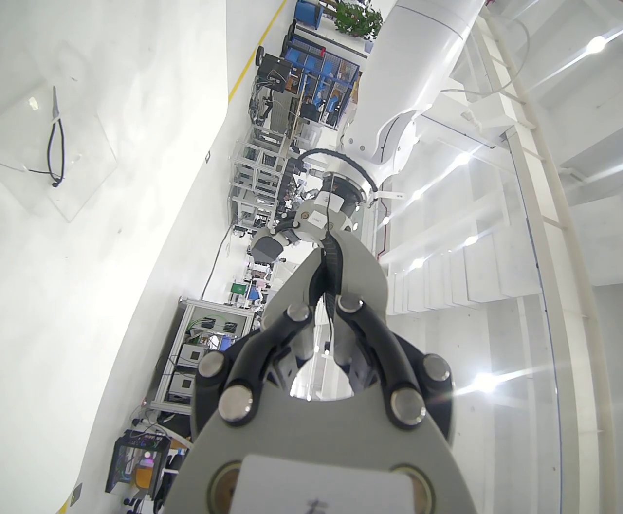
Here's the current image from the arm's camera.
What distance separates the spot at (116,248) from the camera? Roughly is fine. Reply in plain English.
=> About 0.4 meters from the camera.
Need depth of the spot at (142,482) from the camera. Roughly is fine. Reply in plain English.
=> Approximately 2.1 meters.
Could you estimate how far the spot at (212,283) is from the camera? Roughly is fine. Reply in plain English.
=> The spot at (212,283) sits about 4.6 meters away.
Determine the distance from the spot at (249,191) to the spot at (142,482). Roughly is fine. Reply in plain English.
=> Somewhere around 4.0 meters.
